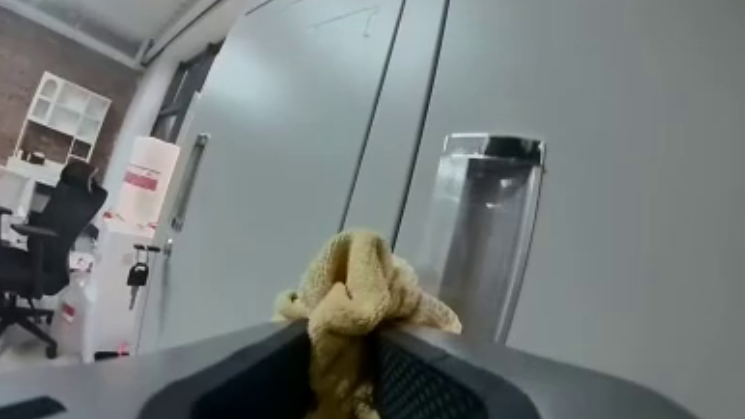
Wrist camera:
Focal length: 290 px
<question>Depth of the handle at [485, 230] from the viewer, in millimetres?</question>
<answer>108 mm</answer>
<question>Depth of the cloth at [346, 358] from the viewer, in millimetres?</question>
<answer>104 mm</answer>
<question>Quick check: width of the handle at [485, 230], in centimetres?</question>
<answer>4.2 cm</answer>
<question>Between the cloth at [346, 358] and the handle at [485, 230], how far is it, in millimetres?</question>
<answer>74 mm</answer>
